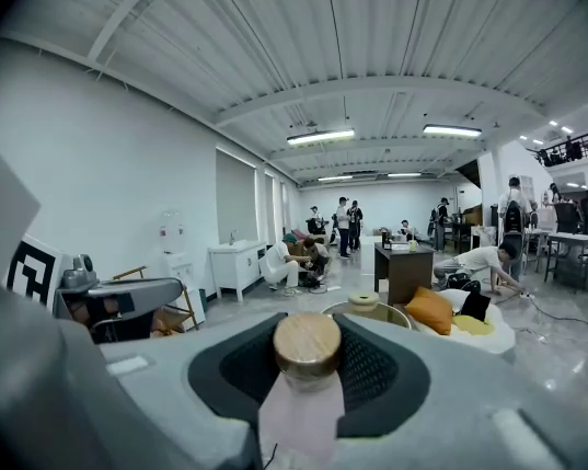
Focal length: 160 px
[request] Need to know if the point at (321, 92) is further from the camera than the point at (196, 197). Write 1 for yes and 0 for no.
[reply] 0
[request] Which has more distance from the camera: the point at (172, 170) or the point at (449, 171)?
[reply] point at (449, 171)
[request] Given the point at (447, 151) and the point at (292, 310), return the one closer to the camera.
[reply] point at (292, 310)
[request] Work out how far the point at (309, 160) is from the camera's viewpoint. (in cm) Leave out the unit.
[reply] 444
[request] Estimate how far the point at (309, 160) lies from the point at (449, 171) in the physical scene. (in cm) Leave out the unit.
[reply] 441
